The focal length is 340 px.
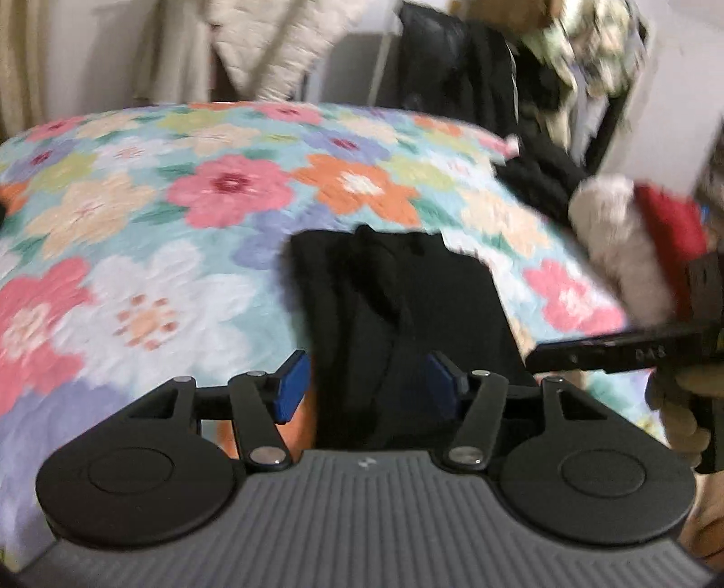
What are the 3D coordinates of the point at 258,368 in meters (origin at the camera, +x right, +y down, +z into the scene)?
(-0.071, 0.057, 0.215)

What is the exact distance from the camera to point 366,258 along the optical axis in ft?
0.971

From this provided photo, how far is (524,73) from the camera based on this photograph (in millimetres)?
1181

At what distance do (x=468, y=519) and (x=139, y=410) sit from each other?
0.272 feet

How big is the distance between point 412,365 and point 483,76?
4.124 feet

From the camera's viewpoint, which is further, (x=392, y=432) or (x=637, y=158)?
(x=637, y=158)

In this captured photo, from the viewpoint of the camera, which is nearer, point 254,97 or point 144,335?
point 144,335

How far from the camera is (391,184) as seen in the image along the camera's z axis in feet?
1.510

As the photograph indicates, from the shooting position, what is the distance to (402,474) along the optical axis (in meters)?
0.056

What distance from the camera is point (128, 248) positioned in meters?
0.263

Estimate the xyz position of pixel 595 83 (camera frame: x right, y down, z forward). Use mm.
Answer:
(1221, -1059, 1236)

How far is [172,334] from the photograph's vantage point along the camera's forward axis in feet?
0.703

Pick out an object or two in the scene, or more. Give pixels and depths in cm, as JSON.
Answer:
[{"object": "black garment", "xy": [398, 308], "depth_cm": 27.5}, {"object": "flowered bedspread", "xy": [181, 204], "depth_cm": 32.8}]

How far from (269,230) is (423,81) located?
40.12 inches

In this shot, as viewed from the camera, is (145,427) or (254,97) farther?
(254,97)

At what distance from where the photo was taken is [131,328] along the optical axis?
206 millimetres

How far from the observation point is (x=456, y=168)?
587 millimetres

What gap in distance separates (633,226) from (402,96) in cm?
93.3
